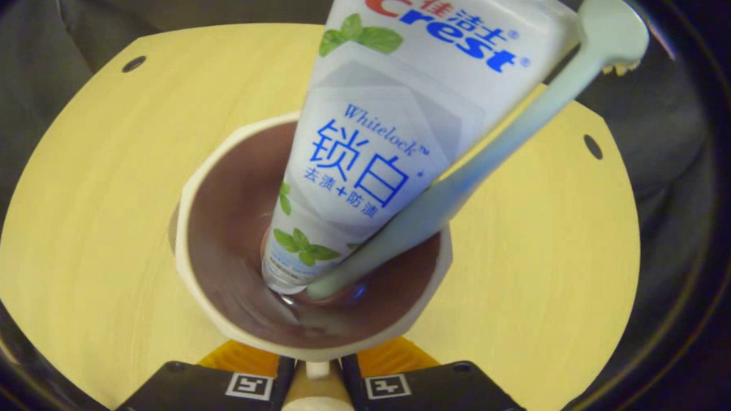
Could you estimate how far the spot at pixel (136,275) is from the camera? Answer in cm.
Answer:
13.6 centimetres.
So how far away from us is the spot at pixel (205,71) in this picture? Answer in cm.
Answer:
21.6 centimetres.
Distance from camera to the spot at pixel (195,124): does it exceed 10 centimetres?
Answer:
Yes.
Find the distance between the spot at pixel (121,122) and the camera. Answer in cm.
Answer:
17.9 centimetres.
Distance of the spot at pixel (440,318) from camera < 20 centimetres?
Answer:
Yes.
